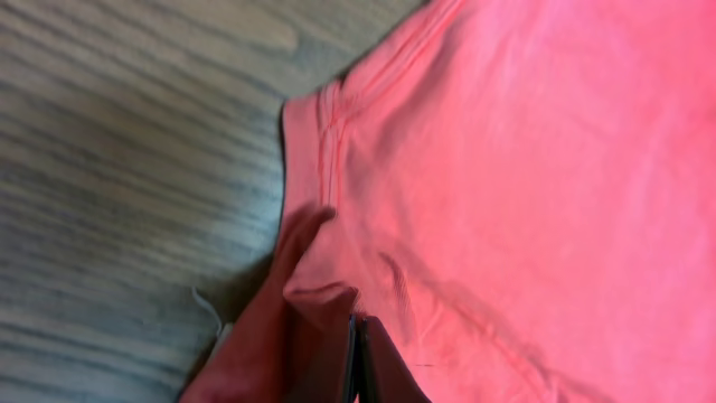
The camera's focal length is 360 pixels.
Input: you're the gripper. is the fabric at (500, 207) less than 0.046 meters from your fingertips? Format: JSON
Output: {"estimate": false}
